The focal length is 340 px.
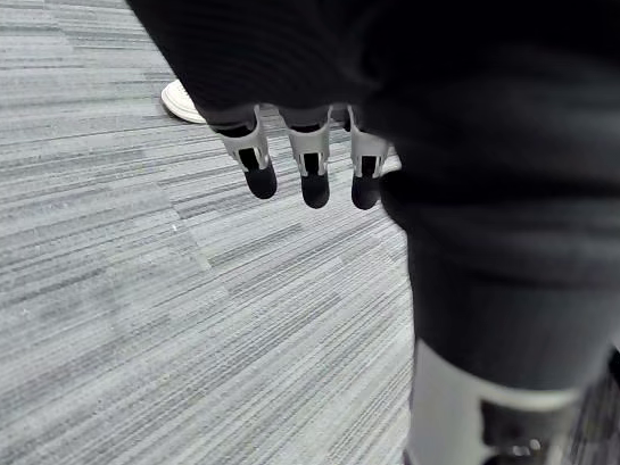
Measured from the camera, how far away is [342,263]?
28.19 inches

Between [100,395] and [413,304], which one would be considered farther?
[100,395]

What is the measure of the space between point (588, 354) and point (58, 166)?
67.5 cm

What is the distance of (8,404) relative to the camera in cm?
37.8

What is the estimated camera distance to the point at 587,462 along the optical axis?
0.68 m

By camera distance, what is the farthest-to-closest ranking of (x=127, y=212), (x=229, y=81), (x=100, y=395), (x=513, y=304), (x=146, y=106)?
(x=146, y=106) > (x=127, y=212) > (x=100, y=395) > (x=229, y=81) > (x=513, y=304)

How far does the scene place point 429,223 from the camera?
0.205 ft

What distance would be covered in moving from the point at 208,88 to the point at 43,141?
2.092ft

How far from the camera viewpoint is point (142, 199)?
1.933ft

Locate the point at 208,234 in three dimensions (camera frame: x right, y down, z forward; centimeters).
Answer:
(-17.5, 0.5, 60.5)

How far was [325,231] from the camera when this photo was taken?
0.74 metres

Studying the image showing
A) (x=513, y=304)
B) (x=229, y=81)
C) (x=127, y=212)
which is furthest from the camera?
(x=127, y=212)

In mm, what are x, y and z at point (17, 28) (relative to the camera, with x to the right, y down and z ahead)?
(-534, -371, 673)

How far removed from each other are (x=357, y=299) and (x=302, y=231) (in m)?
0.18

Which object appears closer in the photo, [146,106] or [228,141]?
[228,141]

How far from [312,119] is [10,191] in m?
0.56

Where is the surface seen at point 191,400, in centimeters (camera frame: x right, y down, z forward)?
(-15.8, 22.5, 45.3)

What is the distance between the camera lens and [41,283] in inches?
18.03

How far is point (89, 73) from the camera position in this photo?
68.7cm

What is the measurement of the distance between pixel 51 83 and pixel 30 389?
520 millimetres

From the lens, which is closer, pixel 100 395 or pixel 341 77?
pixel 341 77

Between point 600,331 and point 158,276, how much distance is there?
1.794ft

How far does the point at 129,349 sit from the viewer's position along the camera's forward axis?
0.46 metres
